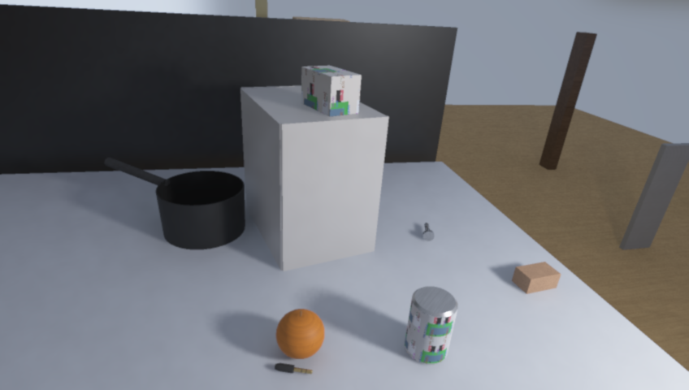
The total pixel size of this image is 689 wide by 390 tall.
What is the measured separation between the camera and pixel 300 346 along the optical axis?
64.6cm

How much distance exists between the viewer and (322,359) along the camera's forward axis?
2.249ft

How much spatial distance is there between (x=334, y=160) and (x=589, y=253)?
2.29 m

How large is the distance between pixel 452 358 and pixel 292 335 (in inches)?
10.92

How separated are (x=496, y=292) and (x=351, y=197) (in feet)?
1.20

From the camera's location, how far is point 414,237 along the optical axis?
41.53 inches

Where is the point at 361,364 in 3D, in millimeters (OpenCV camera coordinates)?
(29, 279, 681)

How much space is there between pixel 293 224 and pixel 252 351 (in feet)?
0.86

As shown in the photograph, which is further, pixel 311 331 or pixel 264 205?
pixel 264 205

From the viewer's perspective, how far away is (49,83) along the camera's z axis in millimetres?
1231

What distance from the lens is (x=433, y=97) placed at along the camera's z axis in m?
1.53

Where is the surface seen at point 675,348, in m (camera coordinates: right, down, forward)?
(1.464, 0.681, 1.829)

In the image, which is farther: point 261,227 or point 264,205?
point 261,227

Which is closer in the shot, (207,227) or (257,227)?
(207,227)

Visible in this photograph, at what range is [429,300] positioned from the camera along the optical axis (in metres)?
0.67

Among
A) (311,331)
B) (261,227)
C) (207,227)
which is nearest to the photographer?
(311,331)

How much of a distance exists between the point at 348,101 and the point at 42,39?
97.0 centimetres

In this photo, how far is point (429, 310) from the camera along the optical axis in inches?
25.42

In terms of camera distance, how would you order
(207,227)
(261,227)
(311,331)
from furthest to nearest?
(261,227) → (207,227) → (311,331)

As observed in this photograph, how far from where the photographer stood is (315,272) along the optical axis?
2.946 ft

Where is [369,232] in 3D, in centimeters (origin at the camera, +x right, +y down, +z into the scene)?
(5.7, 8.7, 95.6)

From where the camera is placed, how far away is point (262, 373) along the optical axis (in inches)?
25.74

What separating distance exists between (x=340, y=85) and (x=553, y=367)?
629 mm
